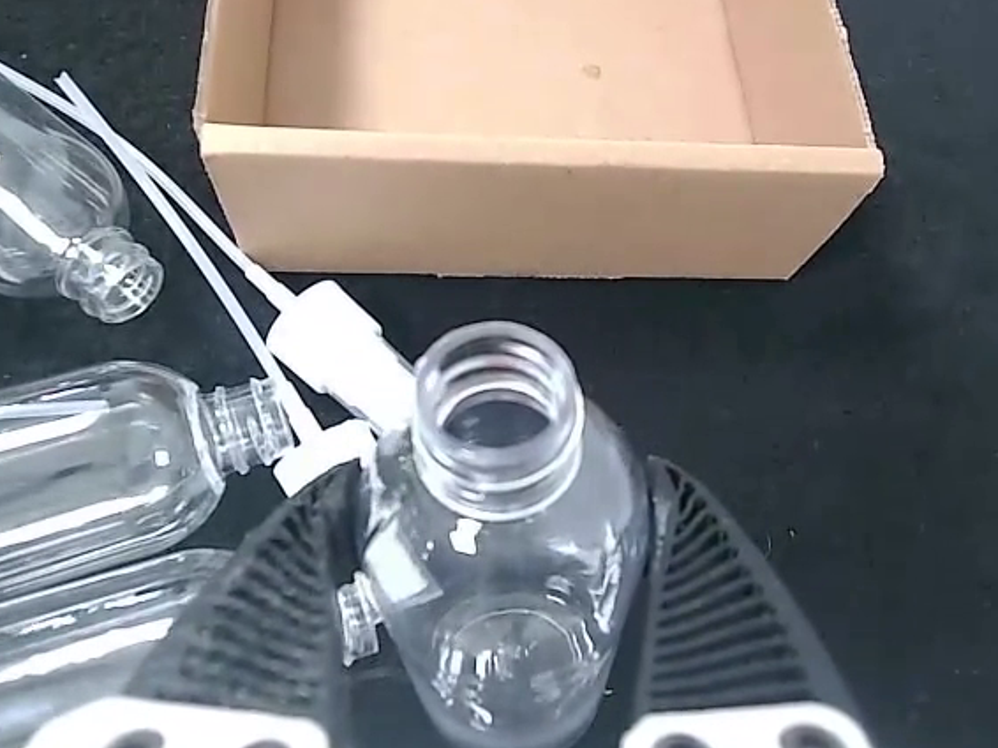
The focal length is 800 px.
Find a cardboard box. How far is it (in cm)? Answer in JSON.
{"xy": [420, 106], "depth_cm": 22.7}
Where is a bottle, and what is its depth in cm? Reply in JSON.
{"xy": [52, 209], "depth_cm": 17.8}
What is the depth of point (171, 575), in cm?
15.8
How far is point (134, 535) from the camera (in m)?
0.16
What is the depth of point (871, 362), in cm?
22.3
